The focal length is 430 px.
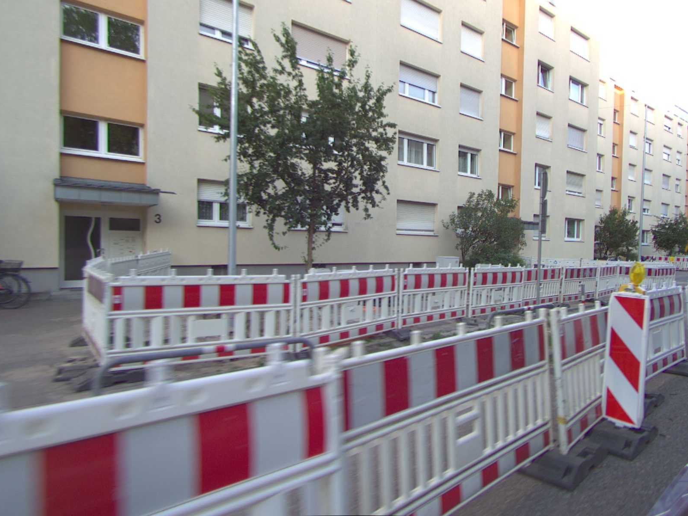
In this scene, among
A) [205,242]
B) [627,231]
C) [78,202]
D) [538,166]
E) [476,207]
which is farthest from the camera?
[627,231]

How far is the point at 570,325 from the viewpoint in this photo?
8461 mm

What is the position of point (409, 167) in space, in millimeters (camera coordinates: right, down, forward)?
(2751, -3631, 17710)

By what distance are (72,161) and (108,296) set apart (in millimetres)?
8634

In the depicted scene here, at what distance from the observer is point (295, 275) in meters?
14.9

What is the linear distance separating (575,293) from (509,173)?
40.2 ft

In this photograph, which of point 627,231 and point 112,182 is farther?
point 627,231

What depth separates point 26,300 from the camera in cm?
888

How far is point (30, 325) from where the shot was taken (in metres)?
7.50

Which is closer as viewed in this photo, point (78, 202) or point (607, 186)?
point (78, 202)

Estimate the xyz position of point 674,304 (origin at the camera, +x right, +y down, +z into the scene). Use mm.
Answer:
(4342, 585, 5488)

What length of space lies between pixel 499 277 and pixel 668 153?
45960 mm

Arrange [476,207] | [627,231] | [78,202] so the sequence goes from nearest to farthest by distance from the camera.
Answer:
1. [78,202]
2. [476,207]
3. [627,231]

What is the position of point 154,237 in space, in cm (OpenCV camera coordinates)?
(-533, -56, 1223)

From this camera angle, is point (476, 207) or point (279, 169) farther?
point (476, 207)

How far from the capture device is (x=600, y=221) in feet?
108

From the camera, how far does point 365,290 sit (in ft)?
21.2

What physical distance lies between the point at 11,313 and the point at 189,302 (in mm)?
5927

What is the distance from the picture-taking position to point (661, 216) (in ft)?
132

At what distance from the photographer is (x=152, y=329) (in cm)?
743

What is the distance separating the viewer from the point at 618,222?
104 feet

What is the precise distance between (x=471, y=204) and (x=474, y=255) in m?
2.00

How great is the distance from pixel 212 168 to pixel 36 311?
19.8 feet
